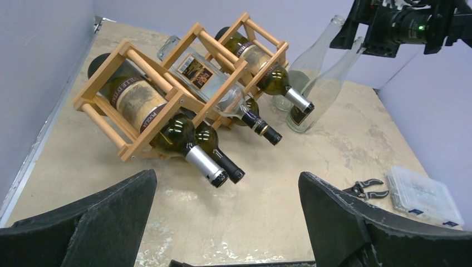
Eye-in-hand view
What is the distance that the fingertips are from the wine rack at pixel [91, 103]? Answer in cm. The fingertips are 31.3 cm from the wine rack at pixel [91, 103].
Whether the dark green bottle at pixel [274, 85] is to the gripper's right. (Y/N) Y.
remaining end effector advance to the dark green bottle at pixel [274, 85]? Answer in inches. 14.9 in in the pointing direction.
